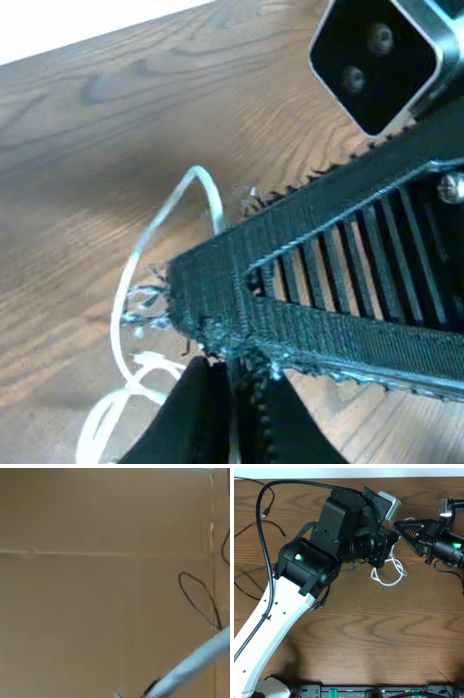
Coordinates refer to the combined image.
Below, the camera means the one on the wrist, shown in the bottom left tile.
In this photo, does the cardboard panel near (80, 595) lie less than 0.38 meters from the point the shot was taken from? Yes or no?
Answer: No
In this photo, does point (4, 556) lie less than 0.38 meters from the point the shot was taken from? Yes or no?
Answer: No
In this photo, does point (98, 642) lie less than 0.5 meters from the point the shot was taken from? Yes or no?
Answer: No
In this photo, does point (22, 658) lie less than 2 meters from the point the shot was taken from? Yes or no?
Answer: Yes
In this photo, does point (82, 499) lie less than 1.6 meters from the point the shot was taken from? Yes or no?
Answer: Yes
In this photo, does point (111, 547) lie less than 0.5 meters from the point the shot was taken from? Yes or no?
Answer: No
